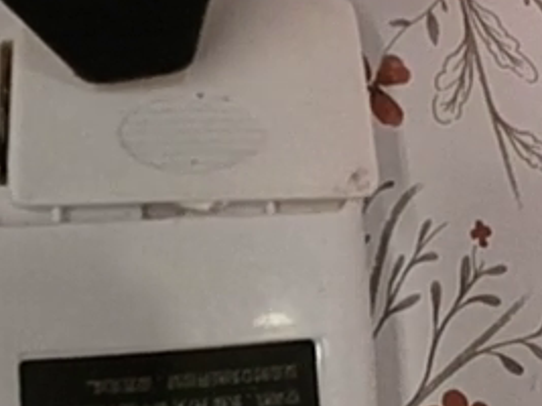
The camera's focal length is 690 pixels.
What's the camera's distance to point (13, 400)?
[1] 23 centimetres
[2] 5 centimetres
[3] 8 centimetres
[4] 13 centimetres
[3] 8 centimetres
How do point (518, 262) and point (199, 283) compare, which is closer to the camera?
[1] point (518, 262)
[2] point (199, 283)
[2] point (199, 283)
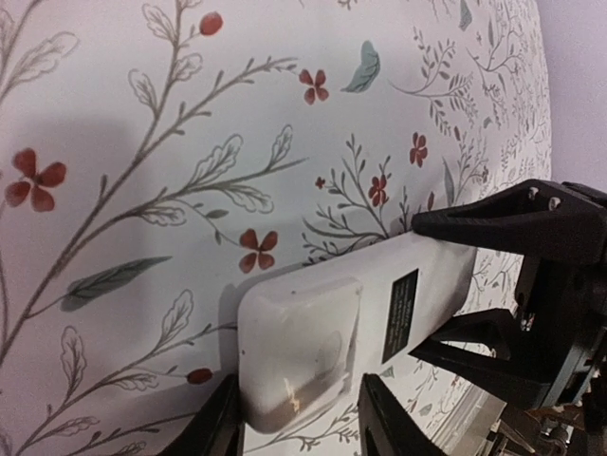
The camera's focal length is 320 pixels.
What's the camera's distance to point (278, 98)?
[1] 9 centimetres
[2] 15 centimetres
[1] 9 centimetres
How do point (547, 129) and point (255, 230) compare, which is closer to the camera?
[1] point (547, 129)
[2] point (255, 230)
[2] point (255, 230)
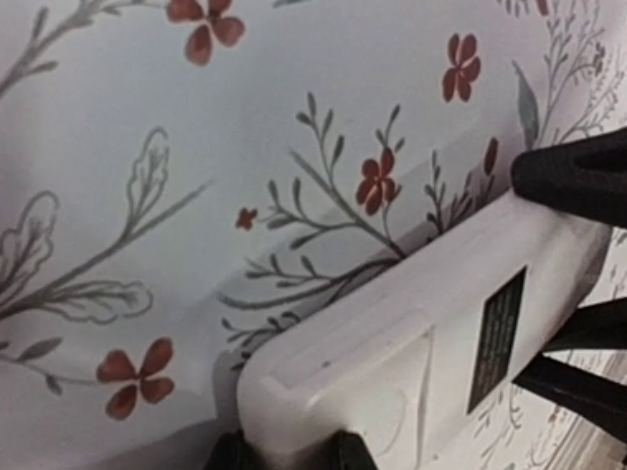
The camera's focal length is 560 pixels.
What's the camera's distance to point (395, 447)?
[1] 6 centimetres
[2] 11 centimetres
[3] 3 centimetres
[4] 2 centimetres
[2] 11 centimetres
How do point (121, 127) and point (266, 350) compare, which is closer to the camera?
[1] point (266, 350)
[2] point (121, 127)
[2] point (121, 127)
